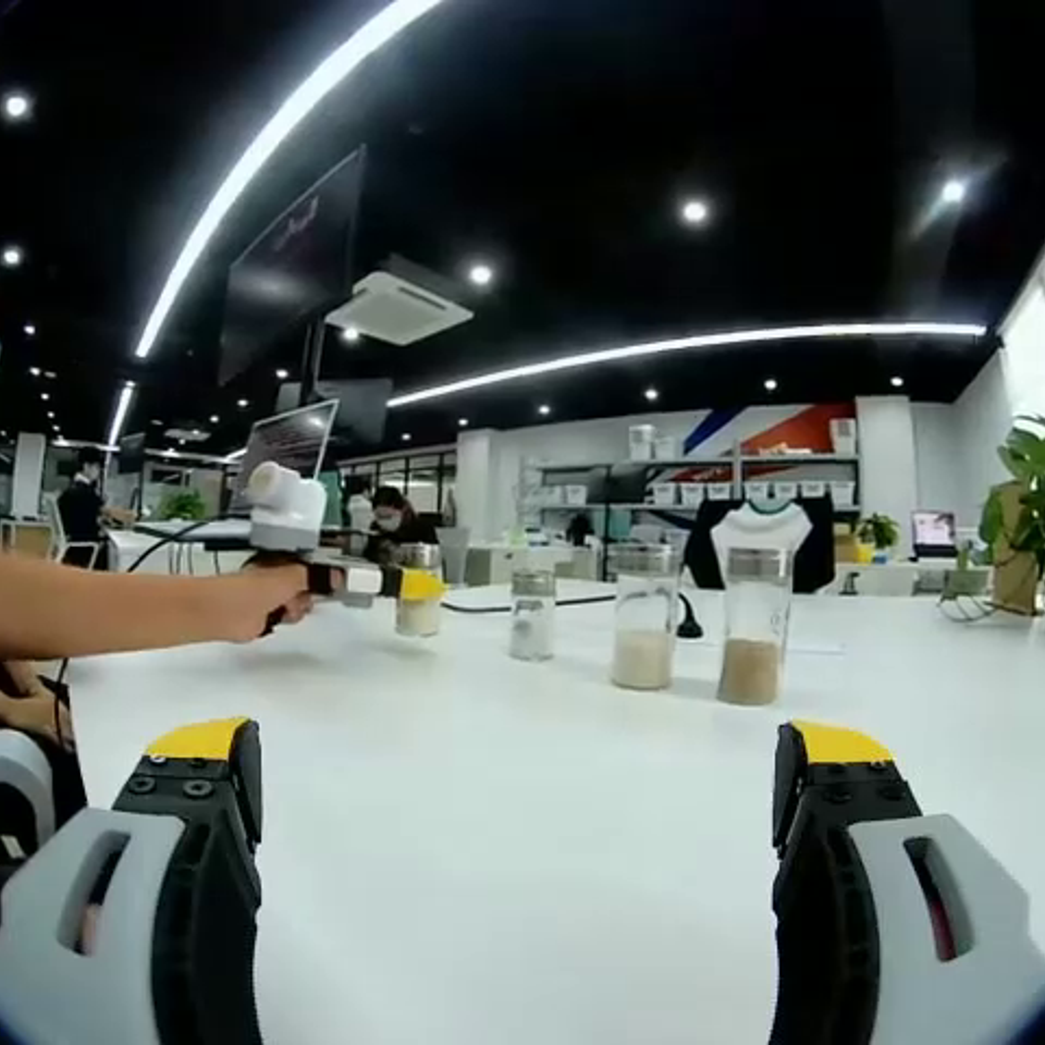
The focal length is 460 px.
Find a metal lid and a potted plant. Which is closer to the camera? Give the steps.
Metal lid: at (641, 560), depth ≈ 36.2 cm
Potted plant: at (878, 532), depth ≈ 232.0 cm
Compare the depths: 36.2 < 232.0
Closer: metal lid
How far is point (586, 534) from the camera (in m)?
5.626
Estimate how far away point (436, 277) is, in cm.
289.7
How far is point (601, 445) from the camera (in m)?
5.758
